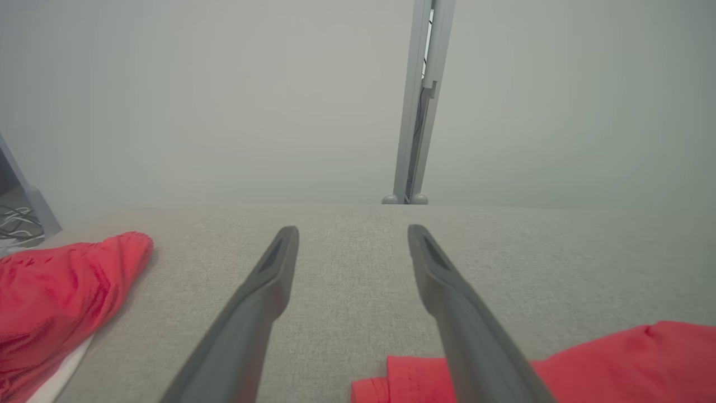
Measure the straight-line distance from the point at (150, 322) to the point at (237, 133).
a. 493mm
b. 1058mm
a. 493mm
Tell me which of the point at (253, 226) and the point at (237, 133) is more distant from the lens.
a. the point at (253, 226)
b. the point at (237, 133)
b. the point at (237, 133)
For this image, determine the depth of the point at (107, 75).
a. 1089mm
b. 543mm
c. 135mm
d. 270mm
b. 543mm
